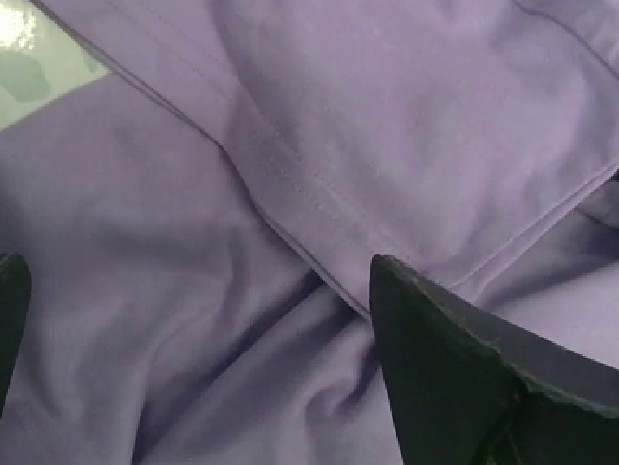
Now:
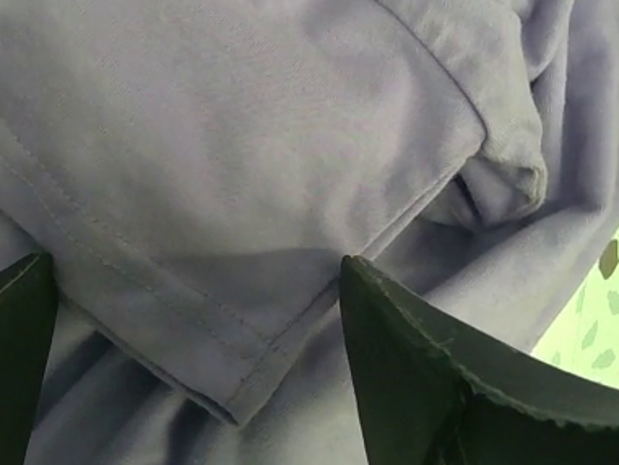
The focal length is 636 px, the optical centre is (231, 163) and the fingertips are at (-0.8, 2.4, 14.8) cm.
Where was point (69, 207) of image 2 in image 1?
[297, 163]
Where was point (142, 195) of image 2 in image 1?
[352, 158]
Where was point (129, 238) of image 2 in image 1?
[340, 190]
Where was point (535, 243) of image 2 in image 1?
out of view
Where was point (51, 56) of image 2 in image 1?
[293, 52]
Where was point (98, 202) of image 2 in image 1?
[320, 160]
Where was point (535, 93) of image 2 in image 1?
out of view
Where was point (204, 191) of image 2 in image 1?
[400, 159]
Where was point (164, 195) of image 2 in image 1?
[369, 160]
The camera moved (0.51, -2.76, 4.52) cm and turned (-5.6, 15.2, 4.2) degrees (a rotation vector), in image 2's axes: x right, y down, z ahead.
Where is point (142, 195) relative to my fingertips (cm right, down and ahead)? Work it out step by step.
Match in image 1: (352, 158)
Lens distortion: small
Corrected for the turn = (352, 158) rotated by (5.6, -15.2, -4.2) degrees = (179, 93)
Disparity in y = 93 - 195 = -102 px
Pixels from centre = 93 - 163 = -70 px
Depth = (focal length * move down - pixels from centre * move ahead) / disparity = (636 * (-2.76) - (-70) * 4.52) / (-102) = (-1755.36 - (-316.4)) / (-102) = -1438.96 / (-102) = 14.1 cm
Right of the camera = (x - centre x) * depth / focal length = (142 - 231) * 14.1 / 636 = -2.0 cm
Down from the camera = (y - centre y) * depth / focal length = (195 - 163) * 14.1 / 636 = 0.7 cm
Offset = (right, down, depth) - fingertips = (-2.0, 0.7, 14.1) - (-0.8, 2.4, 14.8) = (-1.2, -1.7, -0.7) cm
Between the fingers? maybe
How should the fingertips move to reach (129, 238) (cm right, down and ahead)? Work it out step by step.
Match in image 1: (340, 190)
Lens distortion: small
Corrected for the turn = (340, 190) rotated by (5.6, -15.2, -4.2) degrees = (169, 126)
Disparity in y = 126 - 238 = -112 px
Pixels from centre = 126 - 163 = -37 px
Depth = (focal length * move down - pixels from centre * move ahead) / disparity = (636 * (-2.76) - (-37) * 4.52) / (-112) = (-1755.36 - (-167.24)) / (-112) = -1588.12 / (-112) = 14.2 cm
Right of the camera = (x - centre x) * depth / focal length = (129 - 231) * 14.2 / 636 = -2.3 cm
Down from the camera = (y - centre y) * depth / focal length = (238 - 163) * 14.2 / 636 = 1.7 cm
Offset = (right, down, depth) - fingertips = (-2.3, 1.7, 14.2) - (-0.8, 2.4, 14.8) = (-1.5, -0.7, -0.6) cm
Between the fingers? yes
